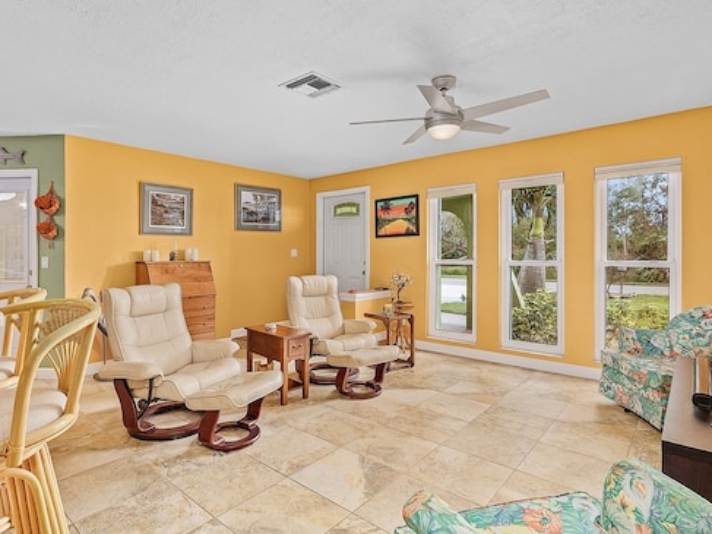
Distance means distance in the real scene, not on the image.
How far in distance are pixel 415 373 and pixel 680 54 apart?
3258 mm

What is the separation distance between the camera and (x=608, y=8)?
2156 mm

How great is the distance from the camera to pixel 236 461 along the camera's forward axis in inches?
96.0

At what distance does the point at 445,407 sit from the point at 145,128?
12.3ft

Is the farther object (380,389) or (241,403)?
(380,389)

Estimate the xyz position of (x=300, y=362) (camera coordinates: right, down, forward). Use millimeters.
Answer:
(-503, 847, 3642)

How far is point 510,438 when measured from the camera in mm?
2869

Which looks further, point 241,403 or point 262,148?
point 262,148

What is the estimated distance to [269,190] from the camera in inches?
239

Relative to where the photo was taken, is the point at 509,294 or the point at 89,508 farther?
the point at 509,294

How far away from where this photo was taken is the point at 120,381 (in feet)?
8.52

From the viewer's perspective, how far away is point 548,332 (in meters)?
4.59

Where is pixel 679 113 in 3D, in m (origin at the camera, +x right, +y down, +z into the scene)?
(2.78, -1.33, 3.75)

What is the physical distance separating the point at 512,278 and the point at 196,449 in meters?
3.71

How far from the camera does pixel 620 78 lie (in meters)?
3.01

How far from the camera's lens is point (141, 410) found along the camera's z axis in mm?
2762

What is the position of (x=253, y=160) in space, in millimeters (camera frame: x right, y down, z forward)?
(-1349, -1396, 5298)

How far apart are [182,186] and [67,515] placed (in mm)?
3891

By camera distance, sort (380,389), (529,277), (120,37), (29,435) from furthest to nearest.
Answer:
(529,277) > (380,389) > (120,37) > (29,435)

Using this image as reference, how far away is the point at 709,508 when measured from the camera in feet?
3.54

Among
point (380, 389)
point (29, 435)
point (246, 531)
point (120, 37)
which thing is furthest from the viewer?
point (380, 389)

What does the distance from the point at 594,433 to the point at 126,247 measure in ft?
15.4

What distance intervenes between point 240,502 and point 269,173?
4.83 m
